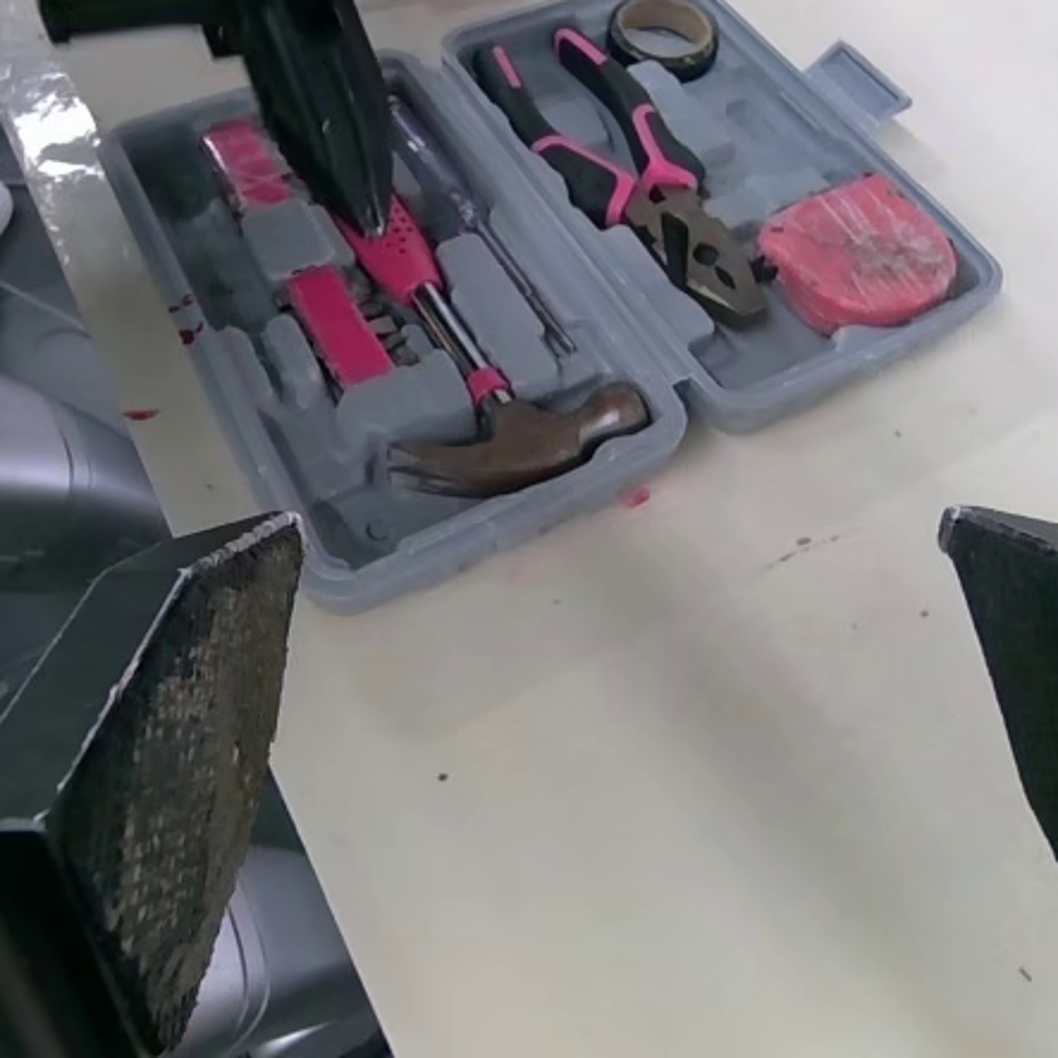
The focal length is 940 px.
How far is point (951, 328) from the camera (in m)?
0.298
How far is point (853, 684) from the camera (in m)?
0.246
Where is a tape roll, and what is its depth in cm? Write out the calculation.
Pixel: (667, 27)
Opposite edges: (615, 13), (718, 50)
Span in the image = sqrt((718 - 615)^2 + (50 - 13)^2) = 109 px
Actual span: about 4.4 cm
Depth = focal length * actual span / span in the image = 940 * 4.4 / 109 = 37.9 cm
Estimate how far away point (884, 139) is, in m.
0.361
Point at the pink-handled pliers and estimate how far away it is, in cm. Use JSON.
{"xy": [669, 173], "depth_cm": 31.7}
